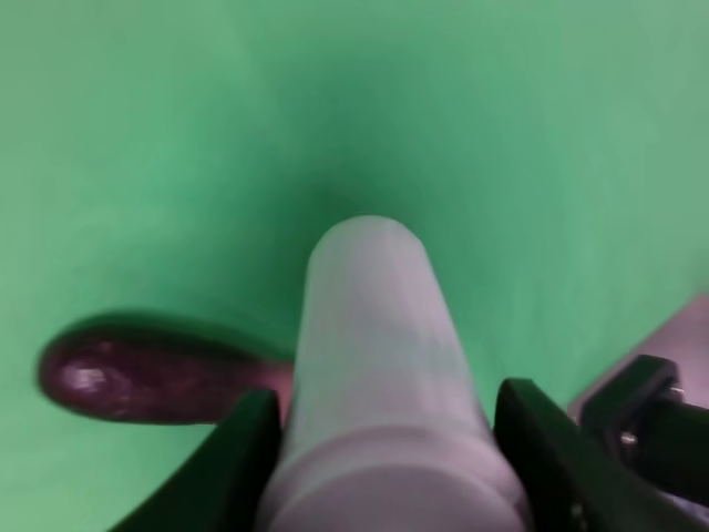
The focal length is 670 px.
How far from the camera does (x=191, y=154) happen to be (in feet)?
1.109

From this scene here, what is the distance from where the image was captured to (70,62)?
30.3cm

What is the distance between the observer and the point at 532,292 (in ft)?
1.592

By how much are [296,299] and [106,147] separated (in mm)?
127

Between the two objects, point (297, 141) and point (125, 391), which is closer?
point (125, 391)

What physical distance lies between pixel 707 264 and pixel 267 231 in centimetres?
43.6

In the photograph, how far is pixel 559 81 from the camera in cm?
47.5

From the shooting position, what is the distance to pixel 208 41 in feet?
1.106

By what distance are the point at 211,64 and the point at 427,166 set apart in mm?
147

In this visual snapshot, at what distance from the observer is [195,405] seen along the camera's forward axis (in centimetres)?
32.1

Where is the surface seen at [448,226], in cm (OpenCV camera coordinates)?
(6.1, -2.3, 43.2)

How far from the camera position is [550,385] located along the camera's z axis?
1.672ft

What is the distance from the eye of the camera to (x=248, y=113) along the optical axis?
1.155 ft

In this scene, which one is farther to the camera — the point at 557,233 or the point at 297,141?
the point at 557,233

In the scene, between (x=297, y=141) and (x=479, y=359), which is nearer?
(x=297, y=141)

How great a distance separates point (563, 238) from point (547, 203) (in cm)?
3.2

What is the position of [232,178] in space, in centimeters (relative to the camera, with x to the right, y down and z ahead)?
(-6.3, -4.4, 35.0)
